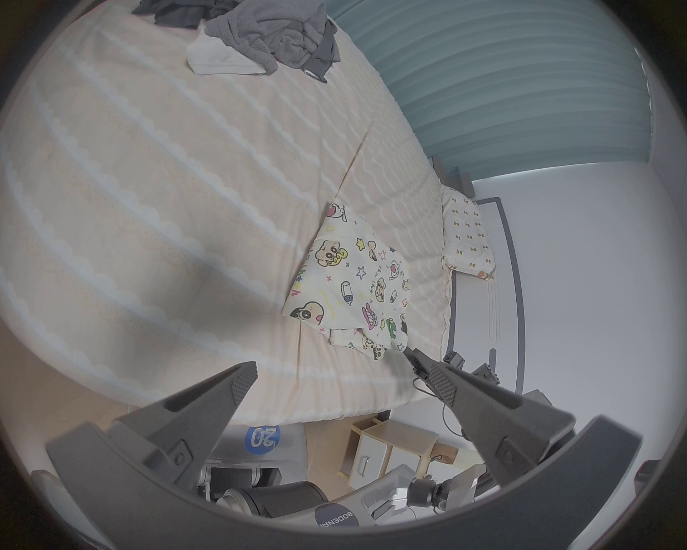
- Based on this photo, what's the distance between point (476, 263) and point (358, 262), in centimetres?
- ~104.9 cm.
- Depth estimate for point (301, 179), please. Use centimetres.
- ~27.1 cm.
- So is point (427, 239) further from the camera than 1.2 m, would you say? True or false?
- False.
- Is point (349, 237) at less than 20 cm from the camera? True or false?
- False.
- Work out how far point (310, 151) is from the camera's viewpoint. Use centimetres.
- ~28.9 cm.
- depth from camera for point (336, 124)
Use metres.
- ~0.357 m.
